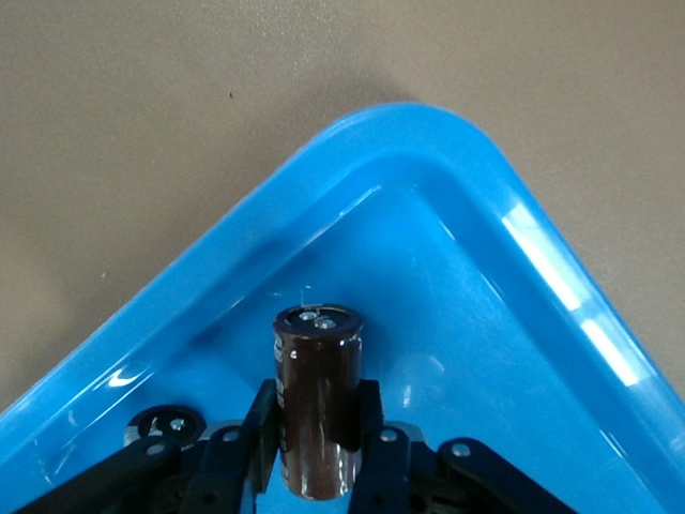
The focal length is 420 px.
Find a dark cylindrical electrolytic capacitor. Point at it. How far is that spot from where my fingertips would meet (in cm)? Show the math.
Where the fingertips would meet: pixel (319, 418), depth: about 16.4 cm
Dark cylindrical electrolytic capacitor: pixel (317, 347), depth: about 12.9 cm
Ahead = object depth - fingertip depth = 12.9 - 16.4 = -3.5 cm
Right of the fingertips: about 0.1 cm
Down from the fingertips: about -3.6 cm
Total distance = sqrt(ahead^2 + right^2 + down^2) = sqrt((-3.5)^2 + 0.1^2 + (-3.6)^2) = 5.0 cm
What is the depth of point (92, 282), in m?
0.17
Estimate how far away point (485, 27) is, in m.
0.13
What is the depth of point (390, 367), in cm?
16.3
